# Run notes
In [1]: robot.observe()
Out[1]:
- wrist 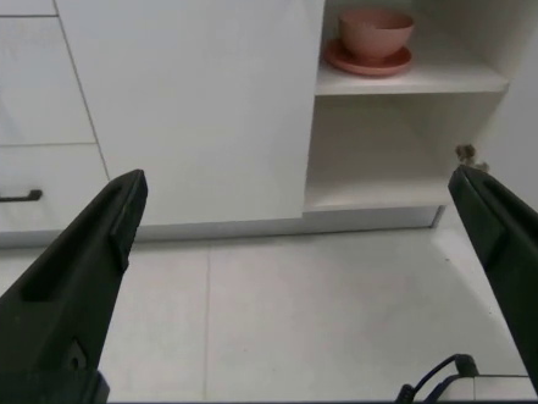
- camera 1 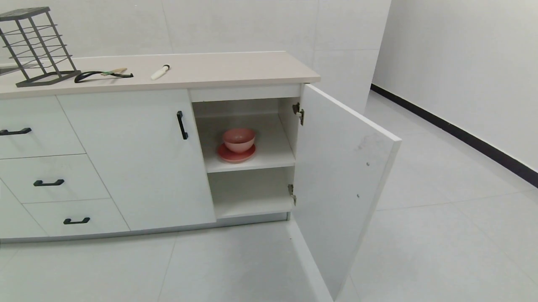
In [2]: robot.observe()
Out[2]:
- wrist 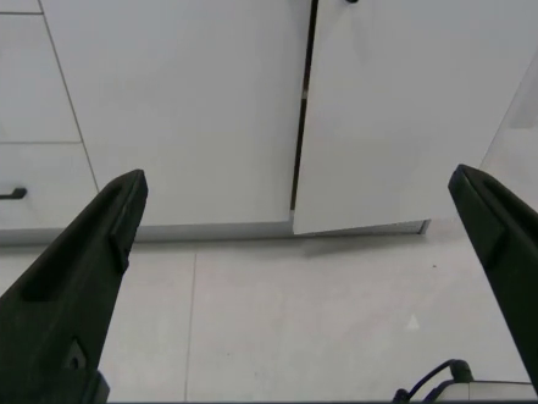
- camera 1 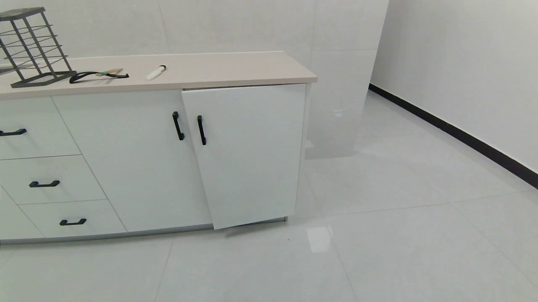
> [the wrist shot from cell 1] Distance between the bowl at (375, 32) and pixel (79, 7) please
47.9 cm
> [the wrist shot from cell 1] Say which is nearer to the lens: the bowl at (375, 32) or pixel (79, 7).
pixel (79, 7)
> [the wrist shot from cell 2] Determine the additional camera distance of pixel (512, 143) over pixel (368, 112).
66.3 cm
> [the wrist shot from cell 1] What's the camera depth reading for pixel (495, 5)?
76.3 cm
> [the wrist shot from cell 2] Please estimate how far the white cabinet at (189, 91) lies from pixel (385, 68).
32.0 cm
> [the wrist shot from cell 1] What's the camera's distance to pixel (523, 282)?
9.4 cm
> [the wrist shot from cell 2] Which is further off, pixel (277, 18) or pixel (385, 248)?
pixel (385, 248)
